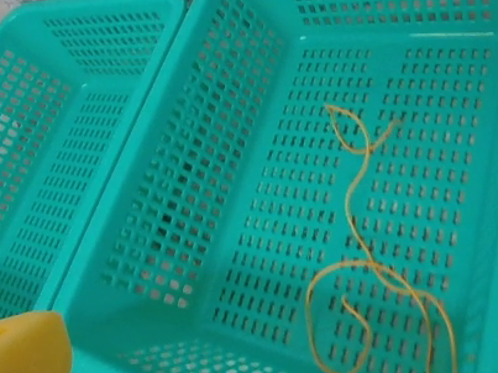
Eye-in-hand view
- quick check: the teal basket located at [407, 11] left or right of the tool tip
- Right!
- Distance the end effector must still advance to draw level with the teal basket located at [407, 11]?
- 33.8 centimetres.
